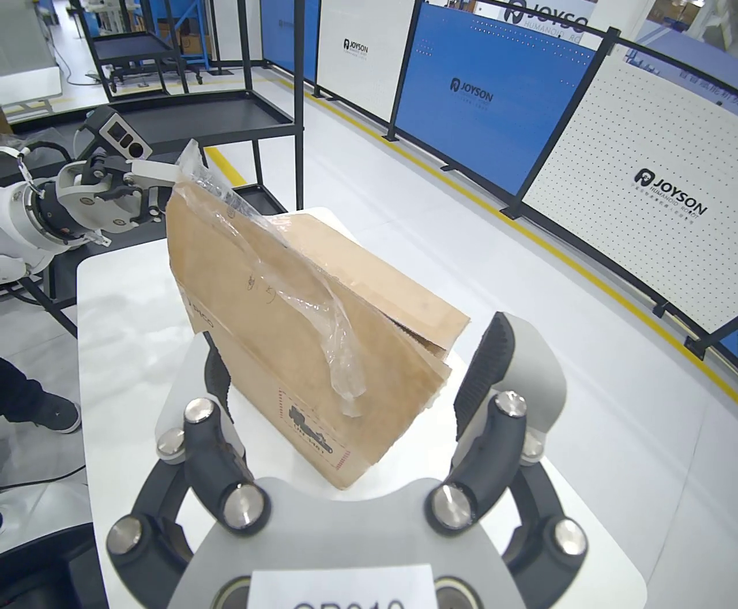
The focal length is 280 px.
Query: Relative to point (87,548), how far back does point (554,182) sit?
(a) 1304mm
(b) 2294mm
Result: a
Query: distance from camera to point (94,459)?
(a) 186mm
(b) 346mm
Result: b
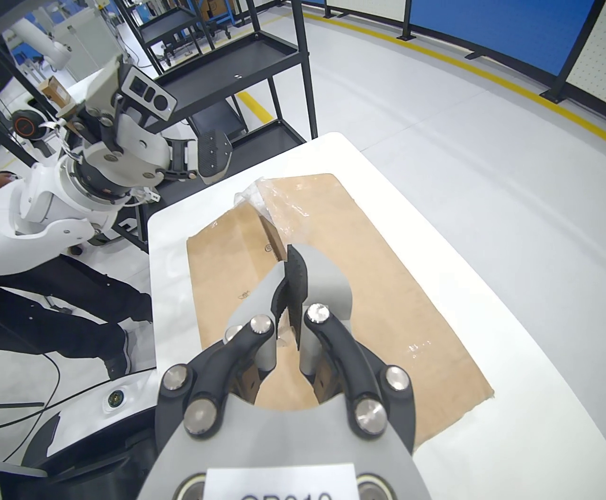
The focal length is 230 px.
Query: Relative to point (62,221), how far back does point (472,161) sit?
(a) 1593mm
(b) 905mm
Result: b
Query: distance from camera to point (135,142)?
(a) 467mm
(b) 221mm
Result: b
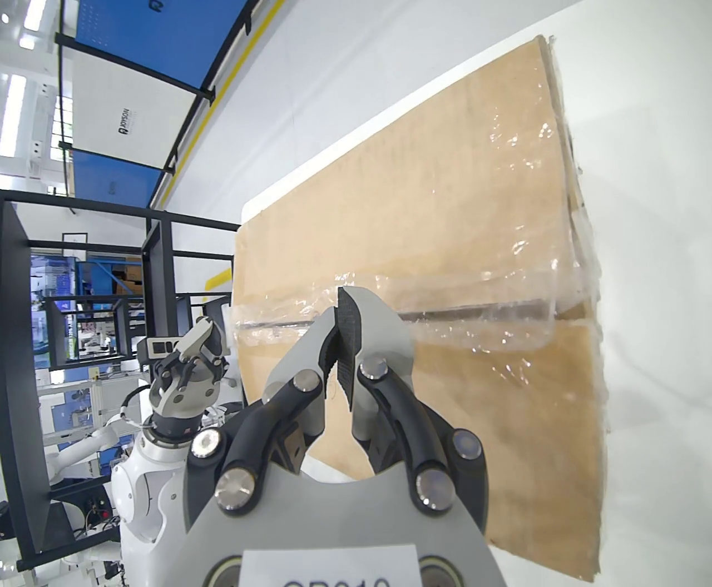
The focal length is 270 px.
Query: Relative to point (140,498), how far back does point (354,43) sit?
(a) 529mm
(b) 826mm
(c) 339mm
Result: b
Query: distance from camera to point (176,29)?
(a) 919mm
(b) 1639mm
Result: b
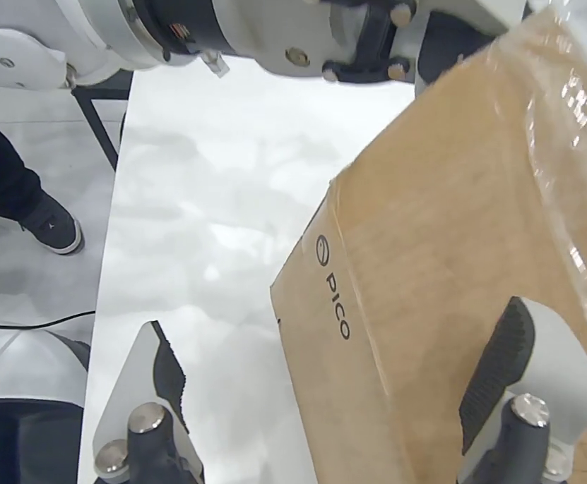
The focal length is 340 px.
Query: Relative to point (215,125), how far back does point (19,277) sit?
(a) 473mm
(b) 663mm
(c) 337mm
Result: a
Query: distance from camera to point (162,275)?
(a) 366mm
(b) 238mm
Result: a
